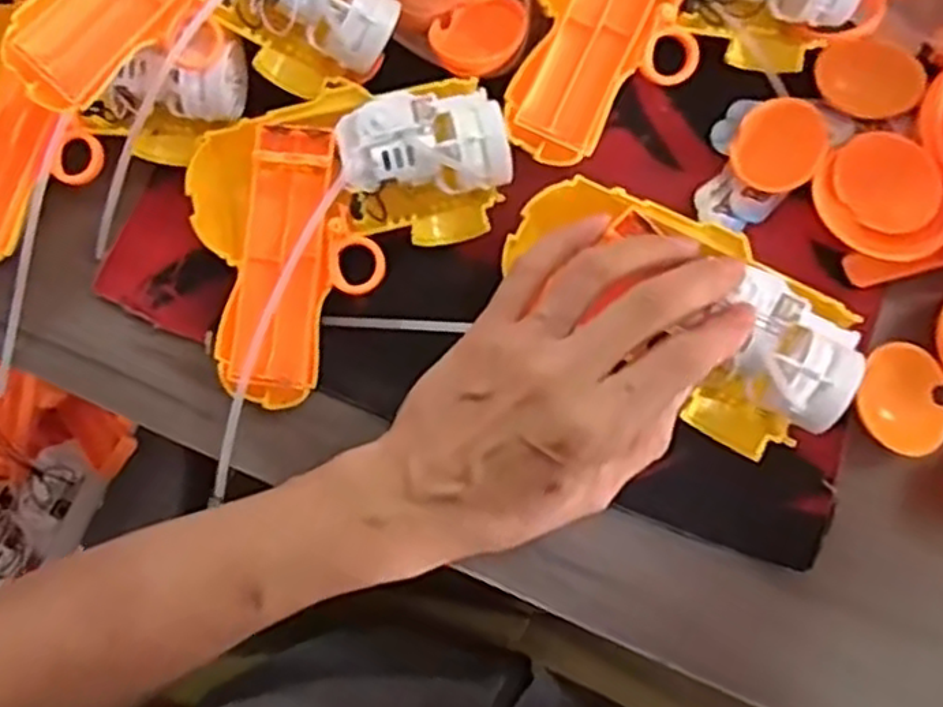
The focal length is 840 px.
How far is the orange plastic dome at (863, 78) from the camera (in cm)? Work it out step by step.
Edge pixels: (813, 77), (927, 77)
Actual size ≈ 4.9 cm
Size in pixels = 927 - 813 = 114 px
Depth = focal length · actual size / size in pixels = 840 · 4.9 / 114 = 36.1 cm
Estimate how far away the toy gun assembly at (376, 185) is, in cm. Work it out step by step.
Edge pixels: (512, 159), (216, 461)
Actual size ≈ 17.8 cm
Size in pixels = √((512 - 216)² + (461 - 159)²) = 423 px
Depth = focal length · actual size / size in pixels = 840 · 17.8 / 423 = 35.3 cm
